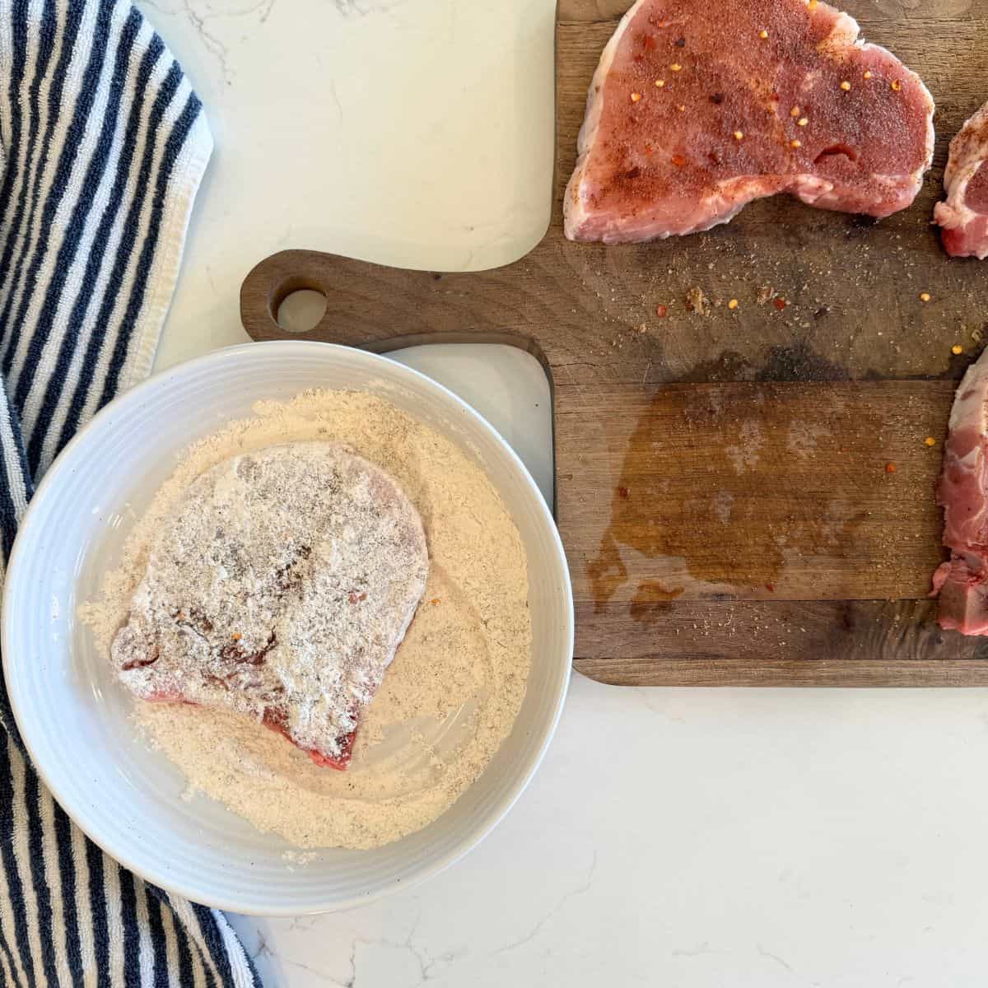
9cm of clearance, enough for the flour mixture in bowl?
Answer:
no
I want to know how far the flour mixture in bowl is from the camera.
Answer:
approximately 41.6cm
